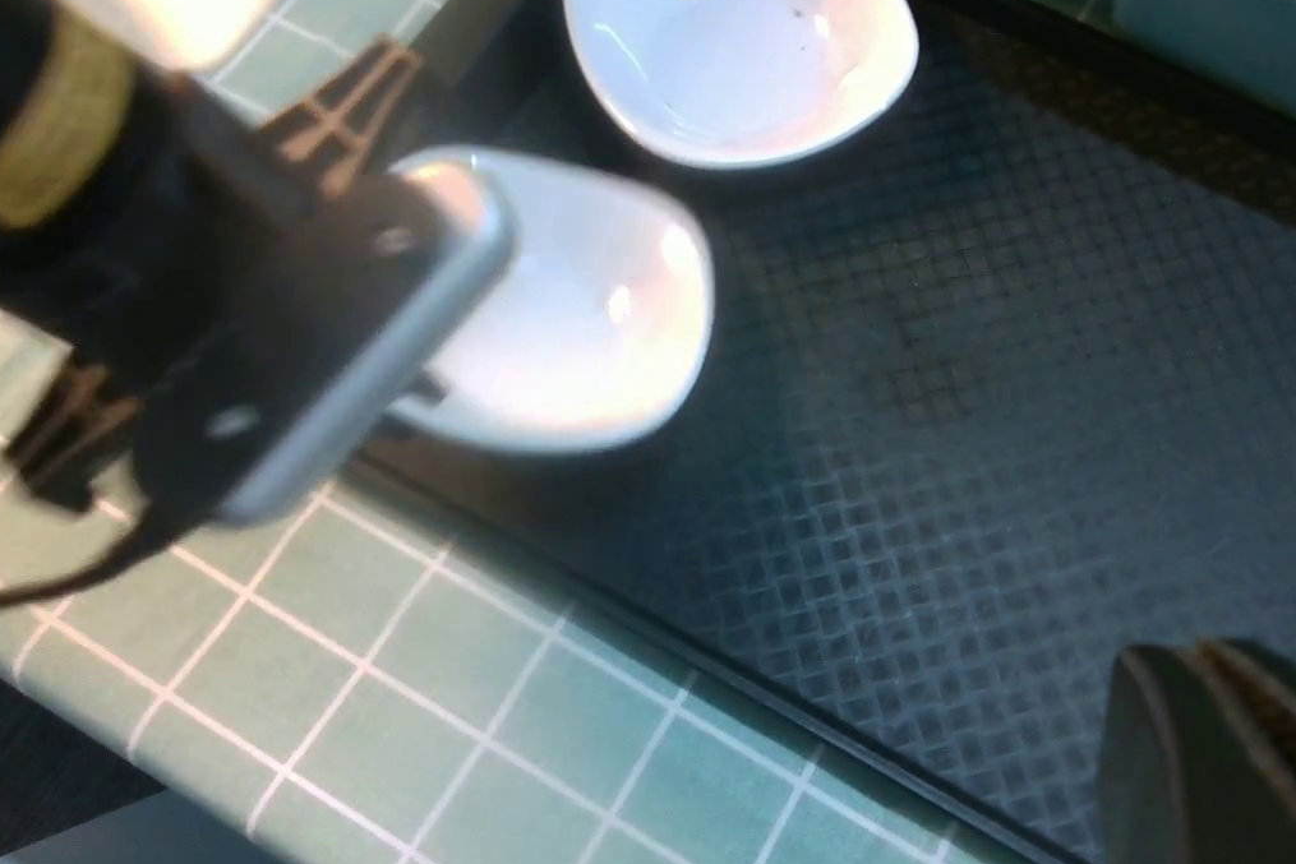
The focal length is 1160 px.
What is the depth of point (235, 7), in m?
0.451
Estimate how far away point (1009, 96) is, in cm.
47.5
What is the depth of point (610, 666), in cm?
38.2
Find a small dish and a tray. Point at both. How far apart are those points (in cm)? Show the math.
Small dish: pixel (748, 47), depth ≈ 46.7 cm
Tray: pixel (1088, 420), depth ≈ 42.3 cm
Difference across the image ≈ 19.6 cm
Depth difference = 46.7 − 42.3 = 4.4 cm
Distance = √(difference across the image² + depth difference²) = √(19.6² + 4.4²) = 20.1 cm
